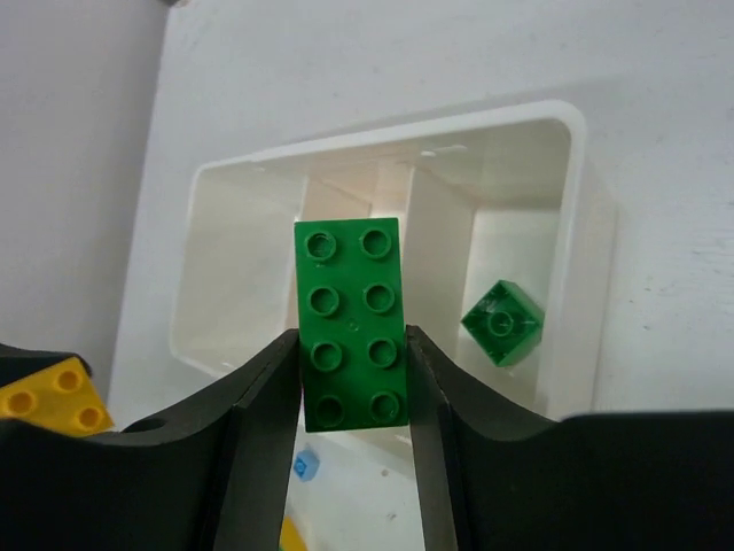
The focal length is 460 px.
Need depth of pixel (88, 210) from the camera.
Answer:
From where the picture was taken, pixel (88, 210) is about 68.3 centimetres away.
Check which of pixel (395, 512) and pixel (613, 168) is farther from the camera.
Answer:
Looking at pixel (395, 512) and pixel (613, 168), the one further back is pixel (395, 512).
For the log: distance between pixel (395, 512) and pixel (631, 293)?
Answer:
The real-world distance between pixel (395, 512) and pixel (631, 293) is approximately 19.5 centimetres.
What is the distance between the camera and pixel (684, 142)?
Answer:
In camera coordinates, pixel (684, 142) has a depth of 20.3 centimetres.
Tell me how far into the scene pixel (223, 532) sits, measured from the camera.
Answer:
Pixel (223, 532) lies at roughly 6.9 centimetres from the camera.
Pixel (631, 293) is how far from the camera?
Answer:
Measured from the camera, pixel (631, 293) is 21.1 centimetres away.
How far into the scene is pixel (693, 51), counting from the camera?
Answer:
Seen from the camera, pixel (693, 51) lies at a depth of 20.4 centimetres.
